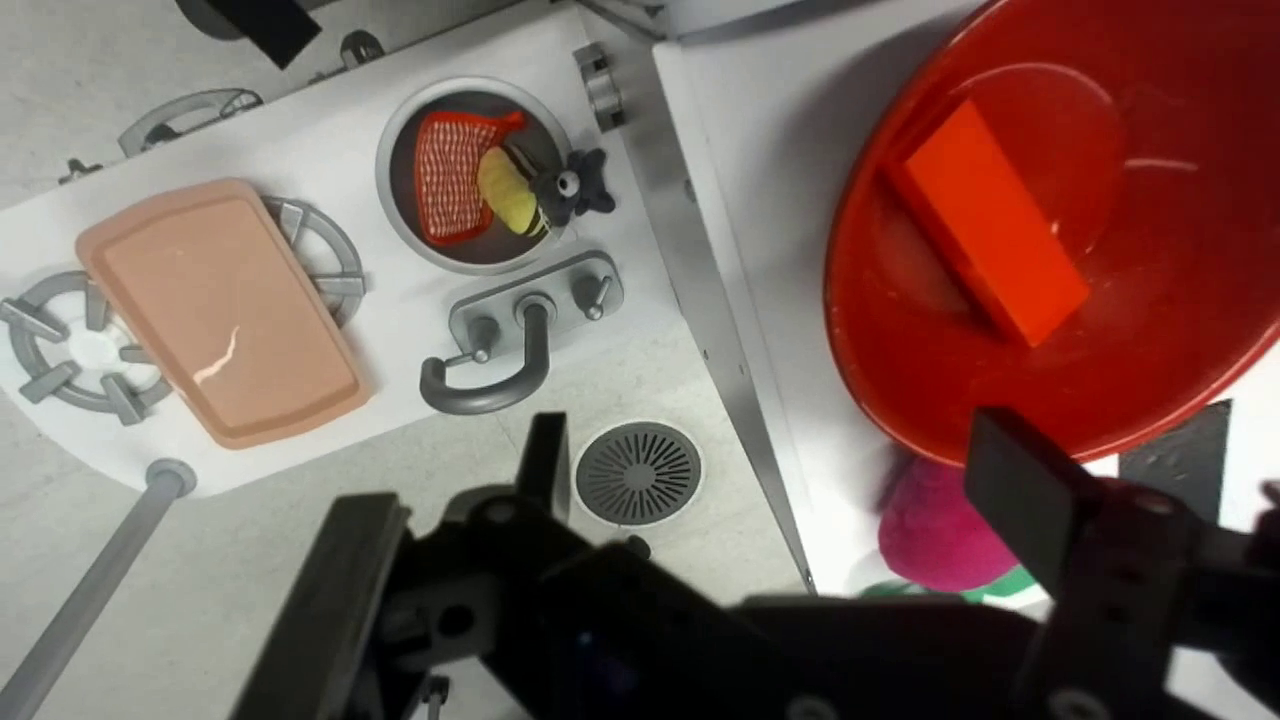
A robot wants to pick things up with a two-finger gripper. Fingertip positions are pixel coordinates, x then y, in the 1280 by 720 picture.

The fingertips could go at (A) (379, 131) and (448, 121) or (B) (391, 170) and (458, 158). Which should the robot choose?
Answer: B

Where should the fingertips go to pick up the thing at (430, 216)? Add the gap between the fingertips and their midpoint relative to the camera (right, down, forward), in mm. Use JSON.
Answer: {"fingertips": [[407, 189], [450, 184]], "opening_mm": 35, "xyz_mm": [-170, -141, 597]}

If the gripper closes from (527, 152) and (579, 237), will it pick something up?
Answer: Yes

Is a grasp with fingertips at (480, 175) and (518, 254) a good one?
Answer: No

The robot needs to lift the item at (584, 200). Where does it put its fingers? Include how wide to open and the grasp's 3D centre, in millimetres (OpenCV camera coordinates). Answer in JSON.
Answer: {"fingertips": [[544, 157], [570, 230]], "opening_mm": 64, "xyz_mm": [-67, -137, 608]}

